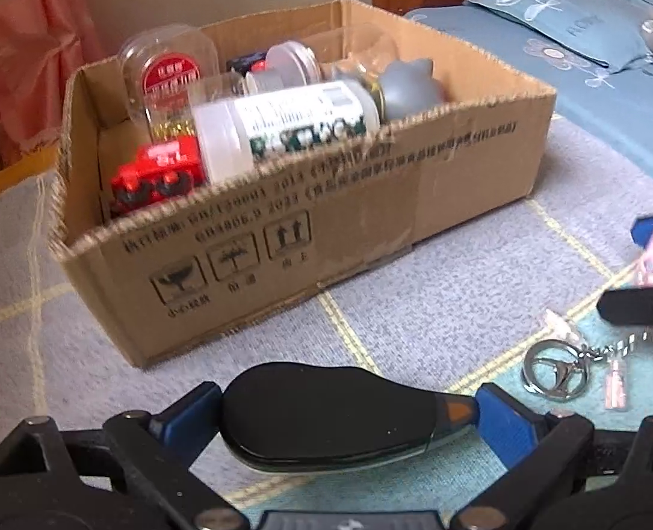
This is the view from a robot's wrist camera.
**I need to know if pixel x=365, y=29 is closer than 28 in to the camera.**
Yep.

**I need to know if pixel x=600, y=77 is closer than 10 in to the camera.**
Nope.

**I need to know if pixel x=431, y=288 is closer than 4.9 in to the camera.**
Nope.

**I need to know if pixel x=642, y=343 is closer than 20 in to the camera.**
Yep.

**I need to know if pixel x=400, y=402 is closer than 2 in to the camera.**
Nope.

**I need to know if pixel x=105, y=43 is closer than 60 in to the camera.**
Yep.

